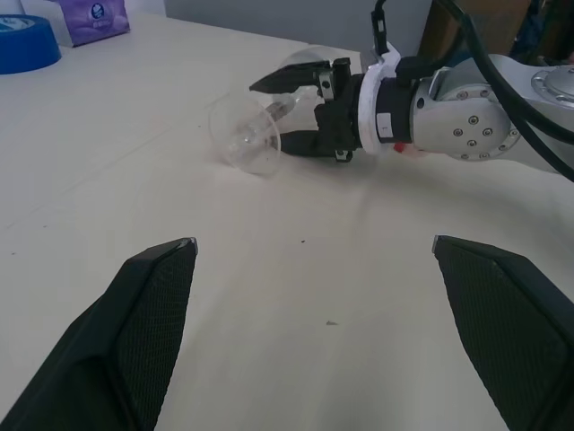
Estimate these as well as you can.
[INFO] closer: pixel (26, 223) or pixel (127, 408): pixel (127, 408)
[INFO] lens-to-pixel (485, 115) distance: 9 inches
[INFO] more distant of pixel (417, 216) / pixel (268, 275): pixel (417, 216)
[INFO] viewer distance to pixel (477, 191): 11 inches
